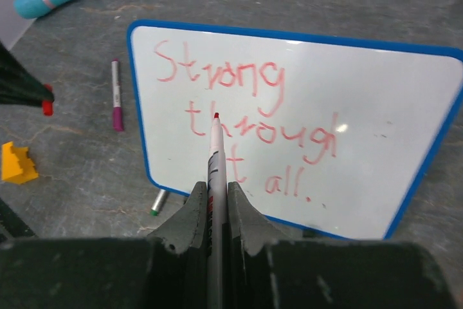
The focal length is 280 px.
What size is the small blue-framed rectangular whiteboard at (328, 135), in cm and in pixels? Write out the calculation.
Real size ≈ 29.8 cm
Opposite edges: (139, 118), (438, 146)
Size in the image = √((438 - 139)² + (146 - 118)²) = 300 px
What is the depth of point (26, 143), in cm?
48.6
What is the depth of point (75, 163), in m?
0.45
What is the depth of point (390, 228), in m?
0.28
